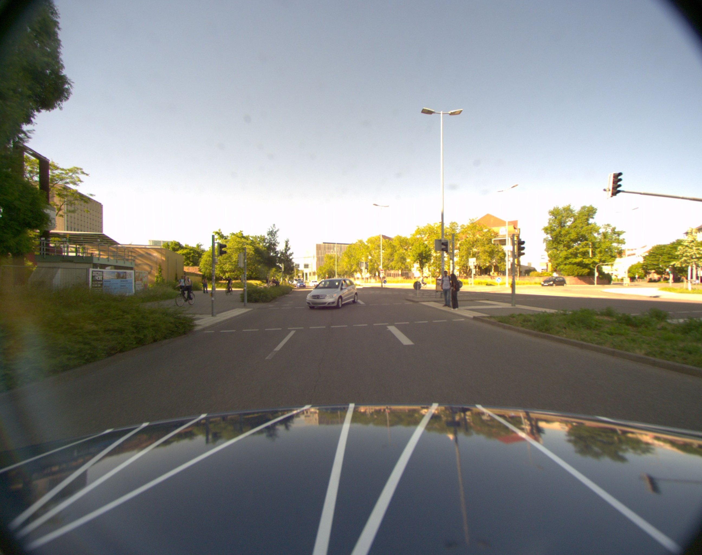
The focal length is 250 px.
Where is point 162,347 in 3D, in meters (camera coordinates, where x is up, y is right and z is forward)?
(-1.68, -4.78, 6.19)

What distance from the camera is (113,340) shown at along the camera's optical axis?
207 inches

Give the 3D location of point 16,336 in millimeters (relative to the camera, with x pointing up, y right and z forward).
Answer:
(-881, -5258, 3855)

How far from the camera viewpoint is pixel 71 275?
14.8 m

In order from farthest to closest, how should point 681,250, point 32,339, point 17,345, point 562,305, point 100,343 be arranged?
point 681,250, point 562,305, point 100,343, point 32,339, point 17,345

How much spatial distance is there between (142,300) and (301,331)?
41.9 feet

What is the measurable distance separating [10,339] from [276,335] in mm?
4848

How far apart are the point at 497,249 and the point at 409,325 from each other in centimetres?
7086

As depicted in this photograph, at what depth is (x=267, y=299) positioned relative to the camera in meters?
17.0

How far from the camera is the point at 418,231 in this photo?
76.1 metres

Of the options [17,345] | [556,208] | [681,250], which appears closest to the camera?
[17,345]

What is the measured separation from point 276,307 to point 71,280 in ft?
40.4

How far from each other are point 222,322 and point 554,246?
296 feet

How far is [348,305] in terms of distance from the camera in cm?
1550

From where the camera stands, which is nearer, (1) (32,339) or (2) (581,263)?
(1) (32,339)

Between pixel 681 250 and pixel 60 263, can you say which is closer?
pixel 60 263

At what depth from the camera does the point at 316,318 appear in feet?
34.4

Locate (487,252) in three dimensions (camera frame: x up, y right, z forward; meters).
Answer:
(7.45, 36.27, 66.00)

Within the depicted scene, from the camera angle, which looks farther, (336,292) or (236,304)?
(236,304)

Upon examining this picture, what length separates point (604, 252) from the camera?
202 feet

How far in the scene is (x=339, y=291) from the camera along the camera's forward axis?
13.0m

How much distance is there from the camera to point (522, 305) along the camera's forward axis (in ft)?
42.8

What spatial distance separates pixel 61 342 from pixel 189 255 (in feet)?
286
